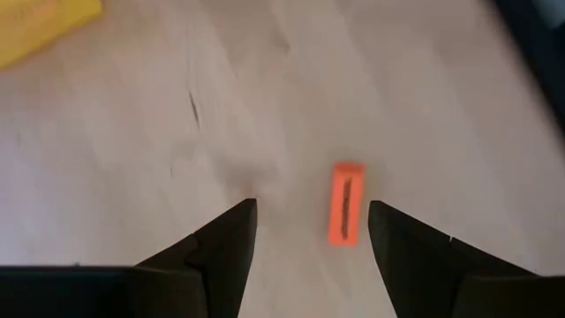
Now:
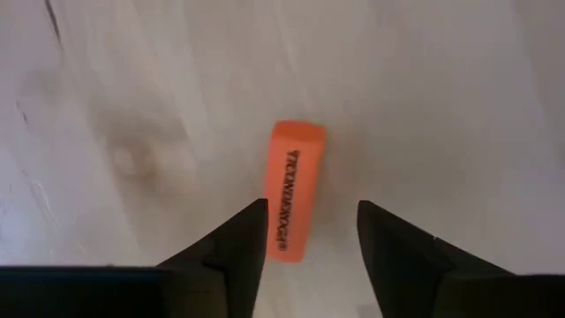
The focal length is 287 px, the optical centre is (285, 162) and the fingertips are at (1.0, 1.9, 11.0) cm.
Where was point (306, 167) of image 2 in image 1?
[356, 187]
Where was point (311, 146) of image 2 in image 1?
[358, 175]
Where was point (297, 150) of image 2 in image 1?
[350, 177]
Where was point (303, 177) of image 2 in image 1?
[355, 193]
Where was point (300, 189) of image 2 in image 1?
[353, 201]
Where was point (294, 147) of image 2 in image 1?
[348, 175]
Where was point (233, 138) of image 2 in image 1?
[308, 174]
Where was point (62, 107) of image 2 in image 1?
[196, 162]
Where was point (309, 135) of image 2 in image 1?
[356, 169]
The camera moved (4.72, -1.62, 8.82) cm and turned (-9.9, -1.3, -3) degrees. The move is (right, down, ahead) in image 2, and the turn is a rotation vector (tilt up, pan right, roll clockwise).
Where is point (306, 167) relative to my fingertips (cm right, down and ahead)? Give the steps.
In image 1: (356, 187)
Lens distortion: small
Without the rotation = (356, 187) rotated by (9.9, 1.3, 3) degrees = (363, 141)
Shift in x = 363 - 306 = 57 px
Pixels from centre = 363 - 285 = 78 px
Depth = (focal length · move right - pixels from centre · move ahead) / shift = (287 · 4.72 - 78 · 8.82) / 57 = (1354.64 - 687.96) / 57 = 666.68 / 57 = 11.7 cm
Right of the camera = (x - centre x) · depth / focal length = (306 - 285) · 11.7 / 287 = 0.9 cm
Down from the camera = (y - centre y) · depth / focal length = (167 - 162) · 11.7 / 287 = 0.2 cm
From the fingertips = (right, down, depth) - fingertips = (0.9, 0.2, 11.7) - (1.0, 1.9, 11.0) = (-0.1, -1.7, 0.7) cm
Between the fingers? maybe
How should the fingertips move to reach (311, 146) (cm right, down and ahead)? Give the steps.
In image 1: (358, 175)
Lens distortion: small
Without the rotation = (358, 175) rotated by (9.9, 1.3, 3) degrees = (366, 129)
Shift in x = 366 - 311 = 55 px
Pixels from centre = 366 - 285 = 81 px
Depth = (focal length · move right - pixels from centre · move ahead) / shift = (287 · 4.72 - 81 · 8.82) / 55 = (1354.64 - 714.42) / 55 = 640.22 / 55 = 11.6 cm
Right of the camera = (x - centre x) · depth / focal length = (311 - 285) · 11.6 / 287 = 1.1 cm
Down from the camera = (y - centre y) · depth / focal length = (146 - 162) · 11.6 / 287 = -0.6 cm
From the fingertips = (right, down, depth) - fingertips = (1.1, -0.6, 11.6) - (1.0, 1.9, 11.0) = (0.1, -2.5, 0.6) cm
Between the fingers? no
